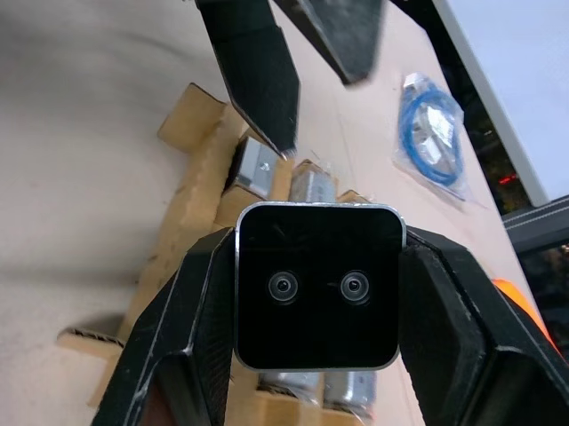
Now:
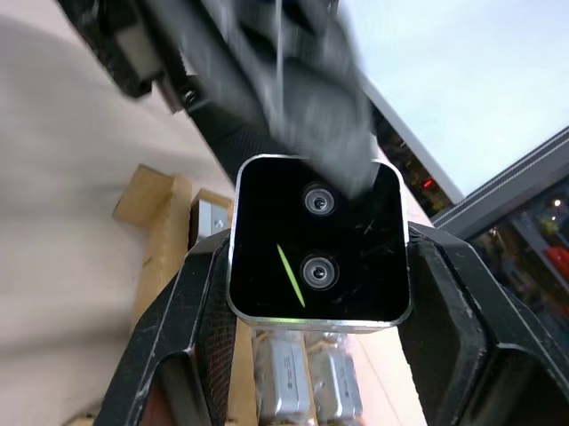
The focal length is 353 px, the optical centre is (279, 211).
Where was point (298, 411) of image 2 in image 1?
[304, 383]
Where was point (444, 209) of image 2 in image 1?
[516, 211]
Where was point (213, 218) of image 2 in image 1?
[260, 160]
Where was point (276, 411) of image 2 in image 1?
[281, 378]
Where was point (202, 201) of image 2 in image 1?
[251, 138]
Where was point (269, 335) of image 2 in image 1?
hidden
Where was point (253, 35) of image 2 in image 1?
moved
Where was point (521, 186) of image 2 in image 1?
out of view
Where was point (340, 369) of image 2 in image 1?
hidden
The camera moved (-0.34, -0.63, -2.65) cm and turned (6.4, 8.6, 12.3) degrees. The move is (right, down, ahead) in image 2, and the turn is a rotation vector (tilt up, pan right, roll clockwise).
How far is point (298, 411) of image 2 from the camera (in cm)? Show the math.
In image 1: (304, 383)
Lens distortion: small
Without the rotation = (304, 383) rotated by (-6.4, -8.6, -12.3) degrees = (294, 429)
Disparity in y = 429 - 411 = 18 px
Pixels from centre = 429 - 211 = 218 px
Depth = (focal length * move down - pixels from centre * move ahead) / disparity = (353 * (-0.63) - 218 * (-2.65)) / 18 = (-222.39 - (-577.7)) / 18 = 355.31 / 18 = 19.7 cm
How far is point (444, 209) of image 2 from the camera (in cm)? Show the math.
In image 1: (516, 211)
Lens distortion: small
Without the rotation = (516, 211) rotated by (-6.4, -8.6, -12.3) degrees = (445, 208)
Disparity in x = 445 - 444 = 1 px, too small to triangulate
Depth by eye ≈ 79.9 cm
